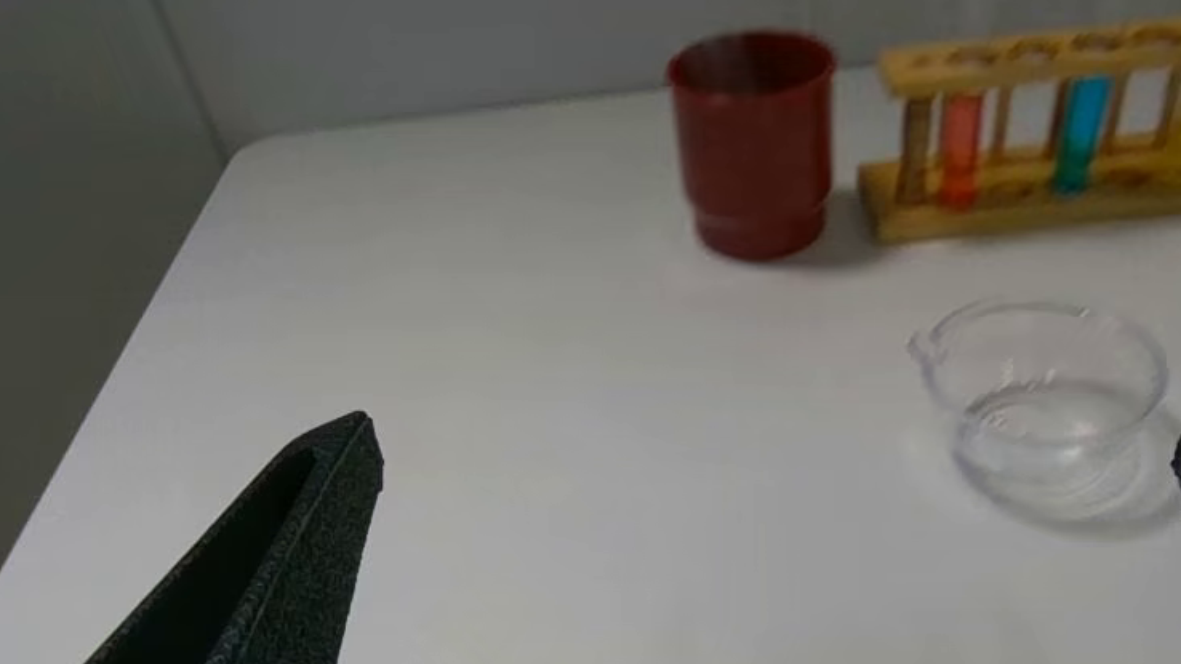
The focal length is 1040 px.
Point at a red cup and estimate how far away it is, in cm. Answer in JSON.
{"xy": [744, 128], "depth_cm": 47.3}
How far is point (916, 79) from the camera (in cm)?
46.6
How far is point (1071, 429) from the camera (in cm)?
41.8
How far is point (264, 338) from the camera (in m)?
0.521
